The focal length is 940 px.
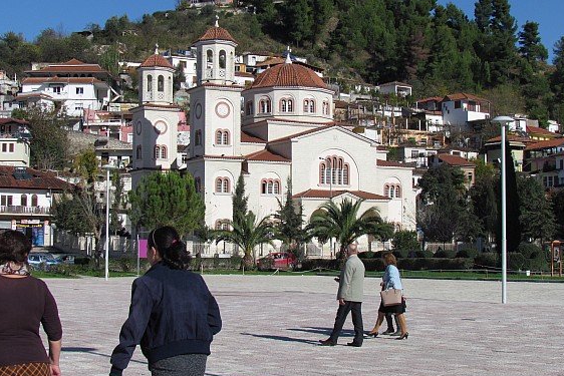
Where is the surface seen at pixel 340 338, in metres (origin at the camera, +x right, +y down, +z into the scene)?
(0.97, 2.49, 15.51)

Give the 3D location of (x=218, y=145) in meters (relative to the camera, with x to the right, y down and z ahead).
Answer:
(-4.25, -2.81, 62.45)

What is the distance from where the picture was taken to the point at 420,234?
72901mm

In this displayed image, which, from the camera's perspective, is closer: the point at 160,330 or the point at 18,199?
the point at 160,330

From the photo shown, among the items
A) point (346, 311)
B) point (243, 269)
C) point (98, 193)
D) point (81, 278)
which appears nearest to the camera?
point (346, 311)

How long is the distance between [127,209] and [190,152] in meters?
8.03

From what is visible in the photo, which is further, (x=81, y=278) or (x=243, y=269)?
(x=243, y=269)

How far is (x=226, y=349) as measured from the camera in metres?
13.9

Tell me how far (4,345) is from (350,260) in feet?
27.9

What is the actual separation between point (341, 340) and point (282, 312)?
543 centimetres

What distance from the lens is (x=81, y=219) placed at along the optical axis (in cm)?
6224

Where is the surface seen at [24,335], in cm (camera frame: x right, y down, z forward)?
(-176, 101, 642)

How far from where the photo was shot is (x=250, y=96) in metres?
69.2

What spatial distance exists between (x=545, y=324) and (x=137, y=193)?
40.7 meters

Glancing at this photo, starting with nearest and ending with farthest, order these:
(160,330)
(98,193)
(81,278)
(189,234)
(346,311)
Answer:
(160,330) < (346,311) < (81,278) < (189,234) < (98,193)

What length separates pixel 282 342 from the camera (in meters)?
14.8

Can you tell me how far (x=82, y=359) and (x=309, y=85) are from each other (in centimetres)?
5644

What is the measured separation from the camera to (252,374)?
11344 millimetres

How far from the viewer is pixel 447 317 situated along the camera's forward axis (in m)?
19.2

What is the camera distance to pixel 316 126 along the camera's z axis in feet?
223

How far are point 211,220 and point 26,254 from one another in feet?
175

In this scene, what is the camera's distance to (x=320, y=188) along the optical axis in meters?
64.9
